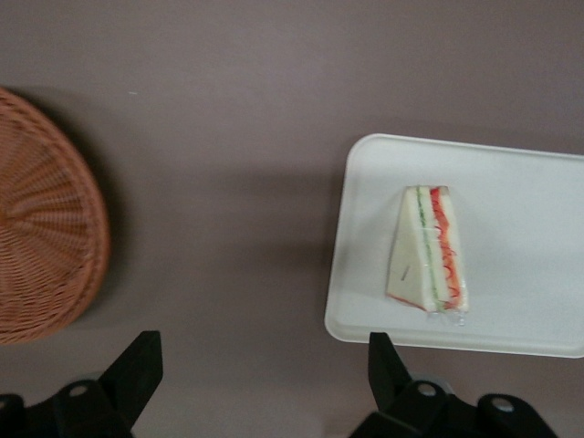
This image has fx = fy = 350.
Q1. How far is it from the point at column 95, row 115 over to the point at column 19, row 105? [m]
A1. Approximately 0.068 m

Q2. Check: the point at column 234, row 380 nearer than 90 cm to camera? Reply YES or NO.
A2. YES

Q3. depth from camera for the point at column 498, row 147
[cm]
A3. Approximately 39.6 cm

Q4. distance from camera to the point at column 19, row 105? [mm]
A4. Approximately 328 mm

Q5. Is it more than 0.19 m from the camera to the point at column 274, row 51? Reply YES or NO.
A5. YES

